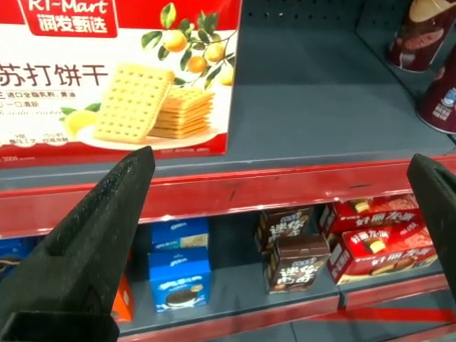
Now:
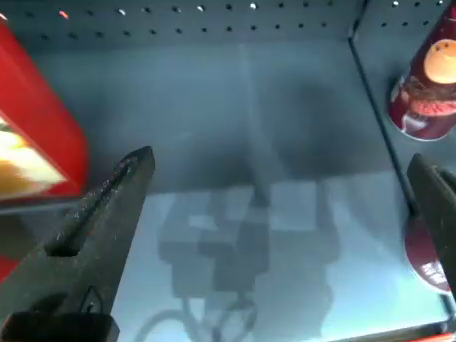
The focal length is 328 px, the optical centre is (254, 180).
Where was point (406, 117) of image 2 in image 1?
[402, 55]
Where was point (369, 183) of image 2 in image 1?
[388, 92]
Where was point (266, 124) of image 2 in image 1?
[316, 64]
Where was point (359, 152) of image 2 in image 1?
[377, 78]
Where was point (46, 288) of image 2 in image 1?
on the gripper
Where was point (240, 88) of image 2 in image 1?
[294, 48]
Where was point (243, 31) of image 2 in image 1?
[290, 21]
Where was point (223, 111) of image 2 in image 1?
[287, 57]
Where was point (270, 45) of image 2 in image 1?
[306, 30]
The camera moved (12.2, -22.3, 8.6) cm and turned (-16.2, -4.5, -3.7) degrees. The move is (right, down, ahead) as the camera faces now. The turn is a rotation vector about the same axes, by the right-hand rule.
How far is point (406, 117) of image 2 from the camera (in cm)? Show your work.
Same point in image 1: (402, 55)
Lens distortion: small
Corrected for the turn = (402, 55) rotated by (16.2, 4.5, 3.7) degrees = (476, -63)
Shift in y = -63 − 117 = -180 px
Pixels from centre = -63 − 180 = -243 px
Depth = (focal length × move down − pixels from centre × move ahead) ÷ shift = (328 × (-22.3) − (-243) × 8.6) ÷ (-180) = (-7314.4 − (-2089.8)) ÷ (-180) = -5224.6 ÷ (-180) = 29.0 cm
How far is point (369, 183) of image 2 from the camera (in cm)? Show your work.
Same point in image 1: (388, 92)
Lens distortion: small
Corrected for the turn = (388, 92) rotated by (16.2, 4.5, 3.7) degrees = (449, -13)
Shift in y = -13 − 183 = -196 px
Pixels from centre = -13 − 180 = -193 px
Depth = (focal length × move down − pixels from centre × move ahead) ÷ shift = (328 × (-22.3) − (-193) × 8.6) ÷ (-196) = (-7314.4 − (-1659.8)) ÷ (-196) = -5654.6 ÷ (-196) = 28.9 cm
